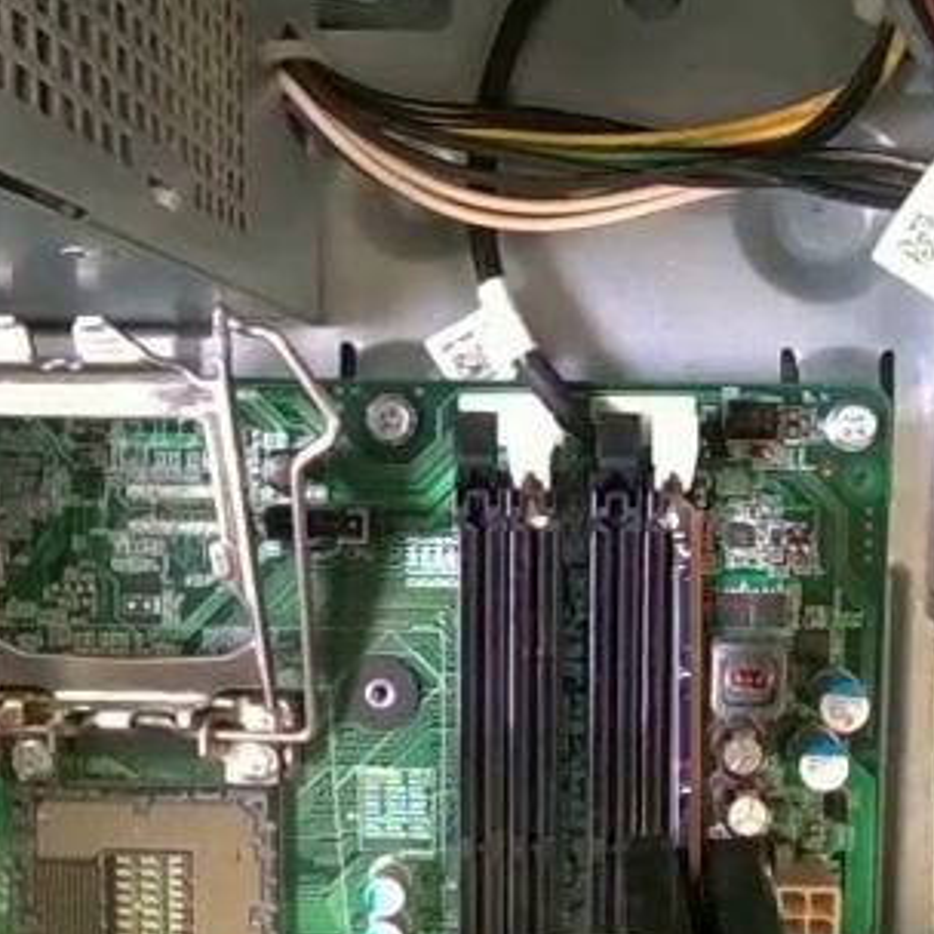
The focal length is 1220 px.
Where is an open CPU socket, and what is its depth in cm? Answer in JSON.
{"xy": [152, 904], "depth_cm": 19.7}
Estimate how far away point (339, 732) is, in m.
0.20
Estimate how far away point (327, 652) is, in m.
0.19
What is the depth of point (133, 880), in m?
0.20
